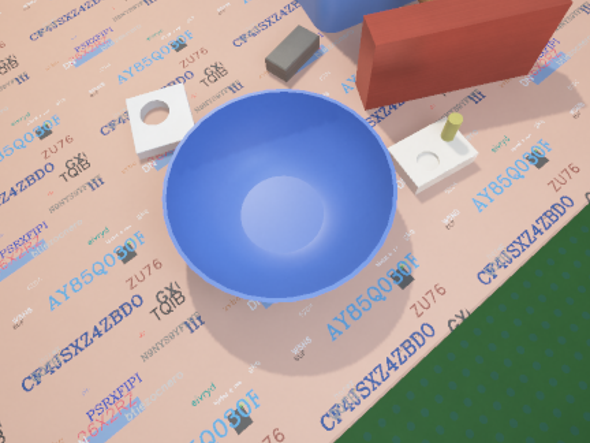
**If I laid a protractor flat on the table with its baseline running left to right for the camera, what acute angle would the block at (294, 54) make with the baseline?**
51°

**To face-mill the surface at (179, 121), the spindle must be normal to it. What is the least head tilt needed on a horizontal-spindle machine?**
90°

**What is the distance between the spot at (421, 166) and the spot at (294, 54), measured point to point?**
16.1 centimetres

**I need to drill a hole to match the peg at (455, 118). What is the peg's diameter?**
1.2 centimetres

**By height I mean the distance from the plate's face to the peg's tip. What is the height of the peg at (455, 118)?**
2.7 centimetres

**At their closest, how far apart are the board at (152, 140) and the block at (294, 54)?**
8.3 centimetres

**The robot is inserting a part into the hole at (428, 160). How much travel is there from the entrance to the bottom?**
0.4 centimetres

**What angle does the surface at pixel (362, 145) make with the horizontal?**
67°

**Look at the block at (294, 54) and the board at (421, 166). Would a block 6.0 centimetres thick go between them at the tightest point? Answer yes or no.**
Yes

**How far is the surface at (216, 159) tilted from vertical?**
38°

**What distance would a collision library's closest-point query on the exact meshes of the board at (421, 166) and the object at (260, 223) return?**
3.3 centimetres

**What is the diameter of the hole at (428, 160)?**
1.9 centimetres

